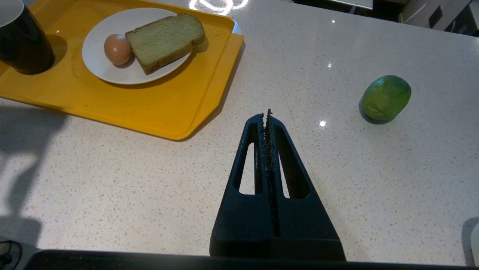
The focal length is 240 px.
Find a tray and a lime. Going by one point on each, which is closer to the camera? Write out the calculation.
Tray: pixel (149, 109), depth ≈ 37.8 cm
Lime: pixel (386, 97), depth ≈ 33.6 cm
Depths: 33.6 < 37.8
Closer: lime
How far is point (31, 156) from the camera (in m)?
0.339
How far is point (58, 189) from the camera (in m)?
0.316
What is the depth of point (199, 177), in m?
0.326
